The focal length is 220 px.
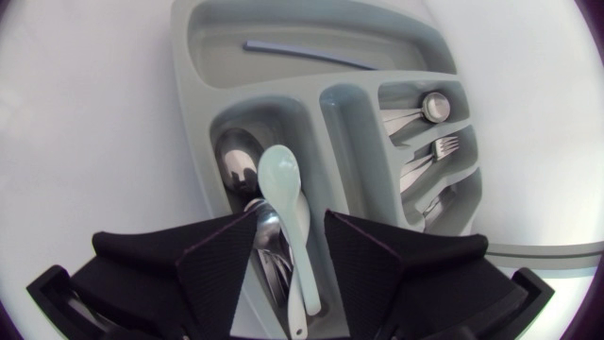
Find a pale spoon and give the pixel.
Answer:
(281, 175)

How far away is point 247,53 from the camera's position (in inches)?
5.92

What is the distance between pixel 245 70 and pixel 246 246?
4.77 inches

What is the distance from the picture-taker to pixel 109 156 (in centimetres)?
10.1

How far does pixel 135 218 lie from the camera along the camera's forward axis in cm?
10.6

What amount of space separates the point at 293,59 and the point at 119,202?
0.563 ft

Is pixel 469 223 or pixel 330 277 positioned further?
pixel 469 223

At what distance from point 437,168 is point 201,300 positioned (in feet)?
0.96

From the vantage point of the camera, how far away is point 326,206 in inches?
5.08

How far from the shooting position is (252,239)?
0.383 ft

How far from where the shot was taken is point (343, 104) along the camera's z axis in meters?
0.15

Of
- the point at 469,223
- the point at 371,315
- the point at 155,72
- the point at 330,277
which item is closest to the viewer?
the point at 371,315

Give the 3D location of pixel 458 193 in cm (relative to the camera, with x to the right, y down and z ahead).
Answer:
(26.5, 5.5, 26.8)

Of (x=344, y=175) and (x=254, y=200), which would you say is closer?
(x=254, y=200)

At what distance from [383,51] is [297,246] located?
0.794 feet

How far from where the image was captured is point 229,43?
0.472 feet

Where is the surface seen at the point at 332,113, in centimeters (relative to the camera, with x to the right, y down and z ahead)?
(3.0, -3.5, 16.0)

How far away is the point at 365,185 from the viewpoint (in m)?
0.16
